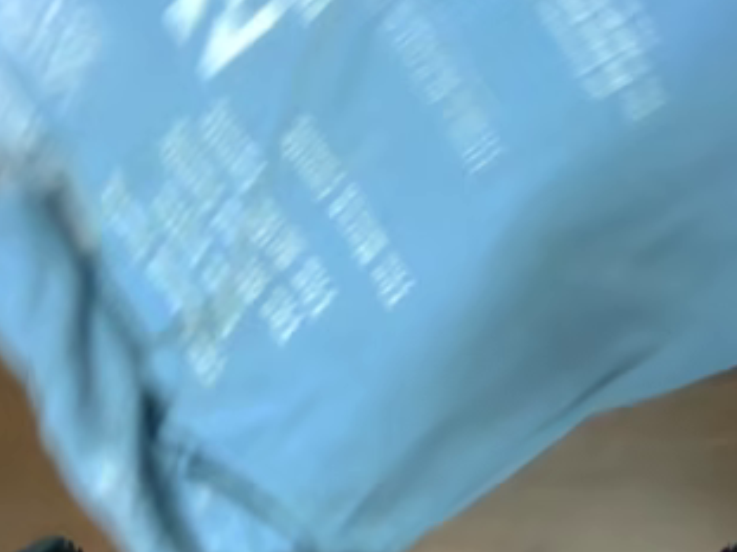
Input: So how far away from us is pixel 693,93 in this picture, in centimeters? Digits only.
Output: 28.2
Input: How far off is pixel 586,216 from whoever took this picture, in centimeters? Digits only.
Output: 30.0
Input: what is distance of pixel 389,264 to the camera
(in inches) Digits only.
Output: 12.8
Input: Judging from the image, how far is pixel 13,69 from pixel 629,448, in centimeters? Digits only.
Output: 32.5
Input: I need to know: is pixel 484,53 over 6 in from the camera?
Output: Yep.
